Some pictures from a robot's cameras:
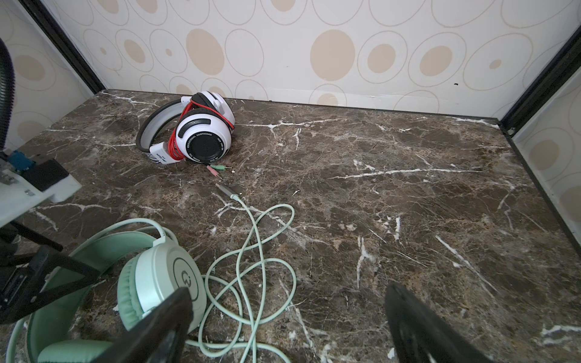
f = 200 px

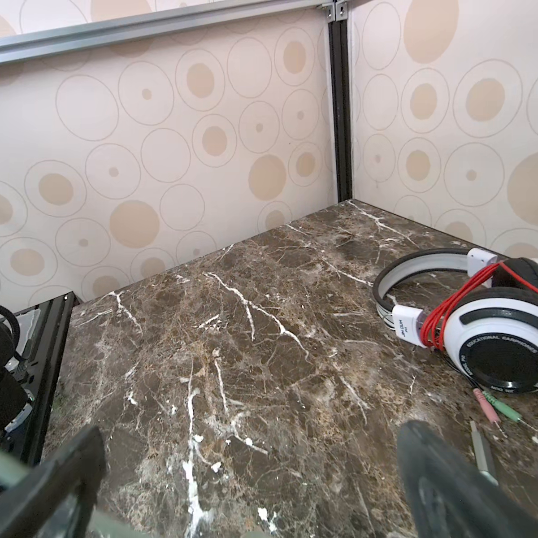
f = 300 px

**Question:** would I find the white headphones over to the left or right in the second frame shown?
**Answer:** right

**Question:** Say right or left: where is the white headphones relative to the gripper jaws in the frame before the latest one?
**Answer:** left

